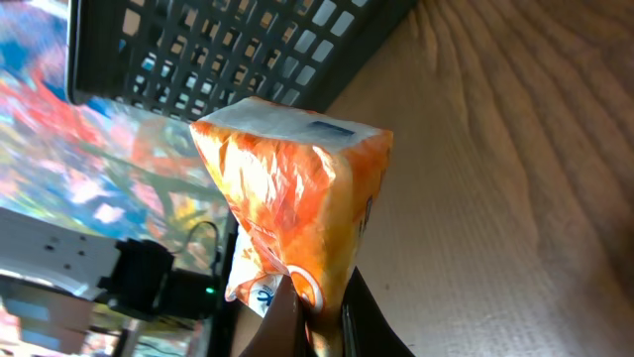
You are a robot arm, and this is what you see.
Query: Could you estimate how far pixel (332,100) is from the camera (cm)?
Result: About 41.3 cm.
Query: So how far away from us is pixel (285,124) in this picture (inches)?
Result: It's about 3.2 in away.
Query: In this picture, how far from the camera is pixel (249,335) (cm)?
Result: Approximately 37.4 cm.
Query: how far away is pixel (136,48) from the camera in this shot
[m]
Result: 0.333 m, roughly.
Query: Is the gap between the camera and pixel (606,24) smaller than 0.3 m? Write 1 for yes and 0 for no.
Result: 1
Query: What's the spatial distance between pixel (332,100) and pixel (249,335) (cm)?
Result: Straight line: 30.3 cm.
